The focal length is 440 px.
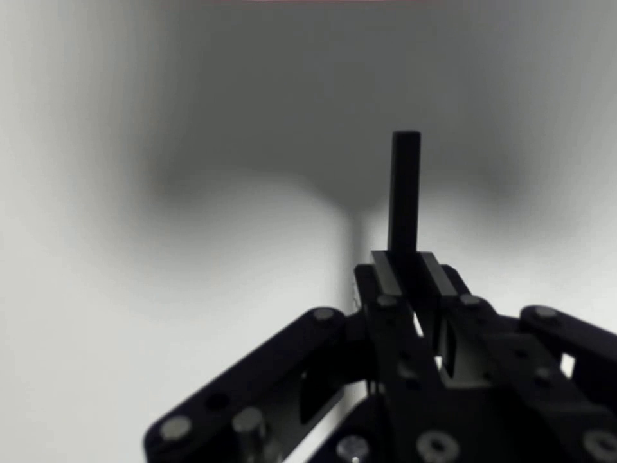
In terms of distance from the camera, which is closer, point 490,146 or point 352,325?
point 352,325

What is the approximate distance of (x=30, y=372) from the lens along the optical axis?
0.277 meters

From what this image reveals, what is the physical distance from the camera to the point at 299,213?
22.6 centimetres

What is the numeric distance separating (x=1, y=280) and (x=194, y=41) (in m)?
0.181

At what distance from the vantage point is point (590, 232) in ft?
0.679

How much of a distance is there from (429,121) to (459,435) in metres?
0.161

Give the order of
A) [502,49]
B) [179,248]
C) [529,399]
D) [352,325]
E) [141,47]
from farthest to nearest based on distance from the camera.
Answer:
[179,248], [141,47], [502,49], [352,325], [529,399]

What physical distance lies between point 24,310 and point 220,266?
5.00 inches

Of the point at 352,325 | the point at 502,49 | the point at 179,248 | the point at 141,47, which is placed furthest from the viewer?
the point at 179,248

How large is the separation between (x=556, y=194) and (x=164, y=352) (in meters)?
0.226

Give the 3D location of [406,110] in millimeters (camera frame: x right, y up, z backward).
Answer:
(46, 57, -205)

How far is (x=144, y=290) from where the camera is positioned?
25.0cm

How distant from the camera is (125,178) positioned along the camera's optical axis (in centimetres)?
23.4

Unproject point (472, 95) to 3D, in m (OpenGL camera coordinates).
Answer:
(0.075, 0.062, -0.200)

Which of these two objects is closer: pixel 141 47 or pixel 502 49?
pixel 502 49

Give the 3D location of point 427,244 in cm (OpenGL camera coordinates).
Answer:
(6.0, -0.6, -22.0)

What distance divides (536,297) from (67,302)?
0.849 feet

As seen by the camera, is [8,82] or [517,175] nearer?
[517,175]

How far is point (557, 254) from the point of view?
21.2cm

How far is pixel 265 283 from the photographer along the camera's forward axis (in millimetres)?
238

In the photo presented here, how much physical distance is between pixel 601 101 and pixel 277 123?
0.147m

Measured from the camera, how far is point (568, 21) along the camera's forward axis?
0.186 m

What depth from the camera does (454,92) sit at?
0.657 ft
